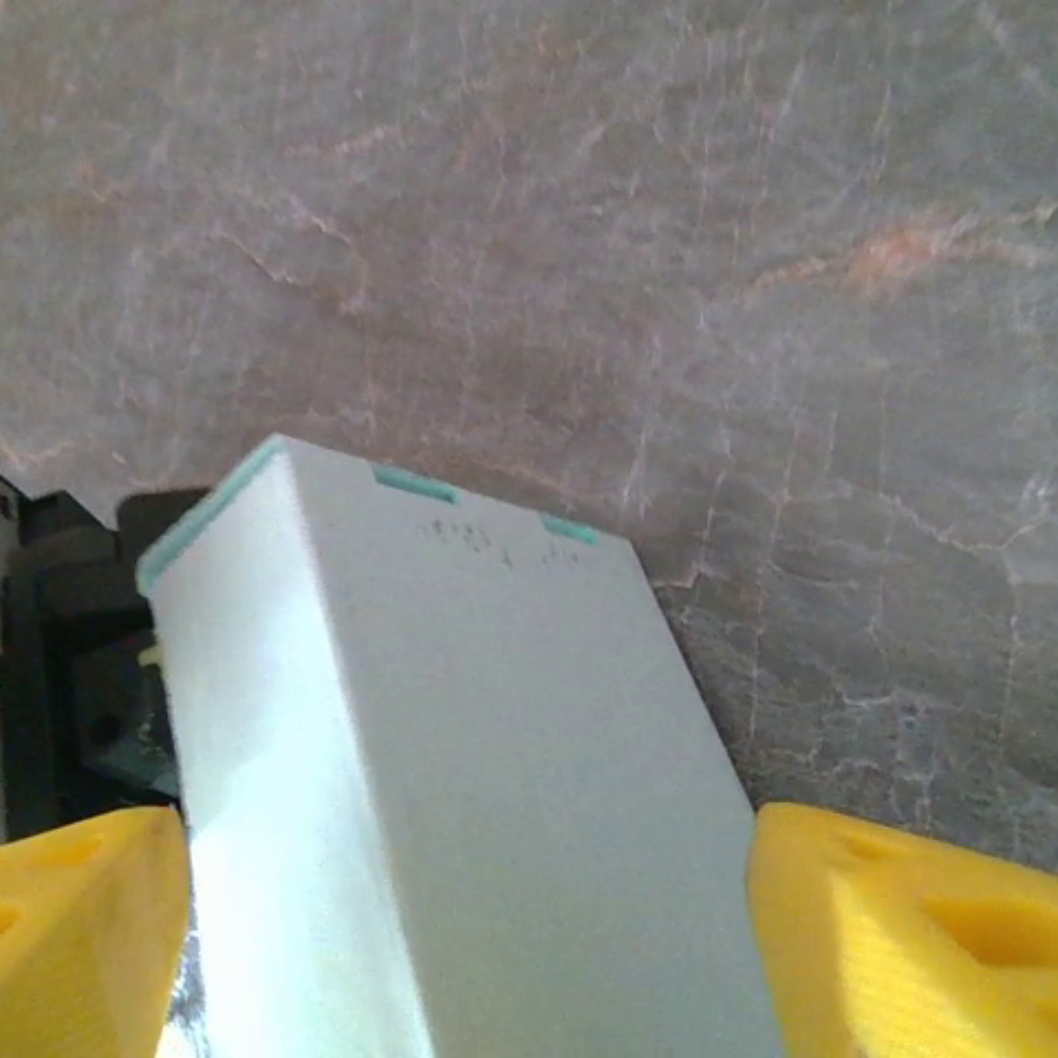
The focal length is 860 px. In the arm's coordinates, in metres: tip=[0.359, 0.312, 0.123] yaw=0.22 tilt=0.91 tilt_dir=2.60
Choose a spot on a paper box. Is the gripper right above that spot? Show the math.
Paper box: pixel (457, 772)
Where the gripper would land: (819, 749)
Gap right in the picture ≈ -0.016 m
Gap up in the picture ≈ 0.003 m
Picture right, in the arm's axes = (cos(yaw), sin(yaw)) = (cos(0.22), sin(0.22)) = (0.976, 0.218)
Picture up, in the arm's axes = (-sin(yaw), cos(yaw)) = (-0.218, 0.976)
Move = gap right × picture right + gap up × picture up = -0.016 × (0.976, 0.218) + 0.003 × (-0.218, 0.976) = (-0.016, -0.001) m
New position = tip + move = (0.359, 0.312) + (-0.016, -0.001) = (0.343, 0.311) m
Distance to move = √((-0.016)² + (-0.001)²) = 0.016 m
Lined up (within 0.02 m)? 0.016 < 0.02, so yes
